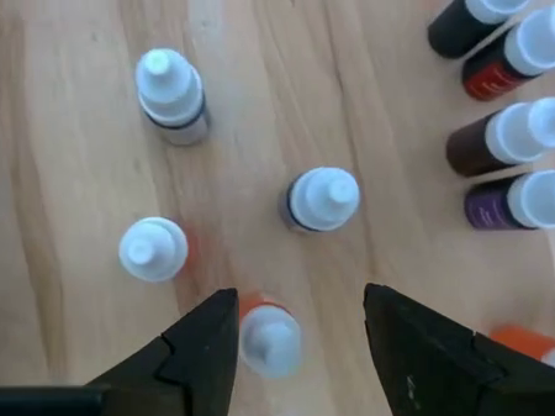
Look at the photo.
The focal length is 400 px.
Say the depth of the white bottle at (x=169, y=87). [inches] Number only. 3.8
Sideways and up-down adjustment to point the claw at the white bottle at (x=169, y=87)? [inches] left by 1.3, up by 2.1
